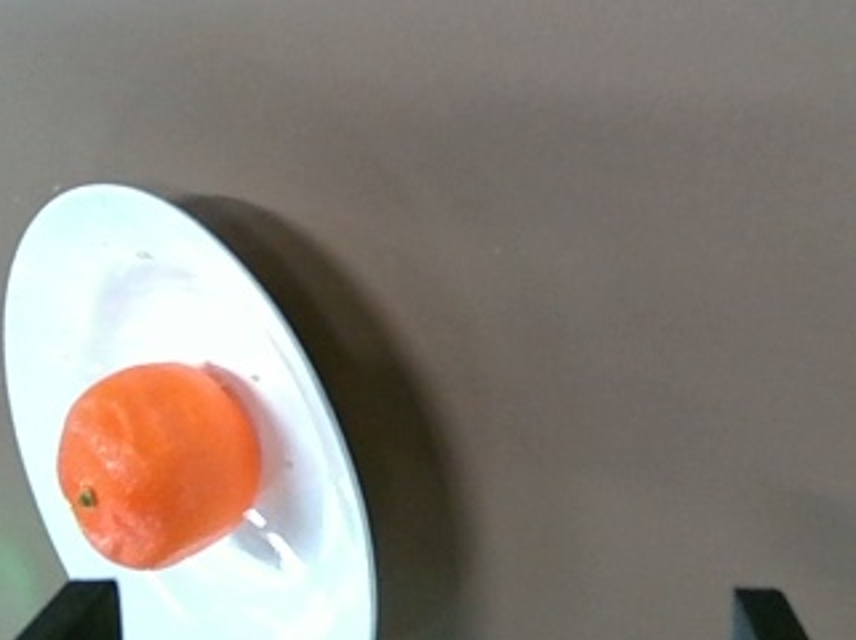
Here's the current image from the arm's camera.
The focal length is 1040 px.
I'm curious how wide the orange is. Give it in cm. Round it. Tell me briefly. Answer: About 6 centimetres, judging by the image.
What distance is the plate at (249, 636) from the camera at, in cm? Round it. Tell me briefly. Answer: About 40 centimetres from the camera.
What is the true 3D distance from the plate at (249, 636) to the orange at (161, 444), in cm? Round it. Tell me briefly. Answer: My estimate is 10 centimetres.
